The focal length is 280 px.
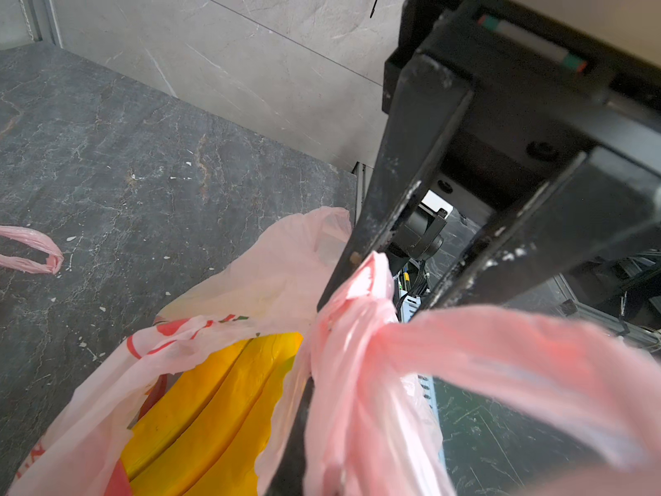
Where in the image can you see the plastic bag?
(229, 292)

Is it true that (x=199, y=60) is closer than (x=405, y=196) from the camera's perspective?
No

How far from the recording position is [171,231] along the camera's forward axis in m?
0.381

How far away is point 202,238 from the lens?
39.4cm

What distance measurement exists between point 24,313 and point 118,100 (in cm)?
41.7

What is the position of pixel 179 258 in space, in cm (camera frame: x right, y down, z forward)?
(-19.9, 1.2, 36.1)

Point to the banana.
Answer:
[207,408]

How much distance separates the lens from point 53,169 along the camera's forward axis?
0.368 meters

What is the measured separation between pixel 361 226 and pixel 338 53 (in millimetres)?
590

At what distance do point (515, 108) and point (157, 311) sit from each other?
0.360 metres

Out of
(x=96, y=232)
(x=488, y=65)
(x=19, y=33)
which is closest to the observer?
(x=488, y=65)

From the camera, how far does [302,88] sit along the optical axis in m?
0.608

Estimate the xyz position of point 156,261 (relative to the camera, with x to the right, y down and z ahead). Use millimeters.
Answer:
(-221, 15, 347)

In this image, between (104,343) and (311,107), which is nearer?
(104,343)

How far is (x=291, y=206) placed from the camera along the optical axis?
1.682 ft

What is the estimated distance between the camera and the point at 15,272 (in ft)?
0.921

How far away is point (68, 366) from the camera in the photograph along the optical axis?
254 millimetres

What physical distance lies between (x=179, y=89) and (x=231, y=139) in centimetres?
21.1

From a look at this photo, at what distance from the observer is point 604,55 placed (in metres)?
0.061
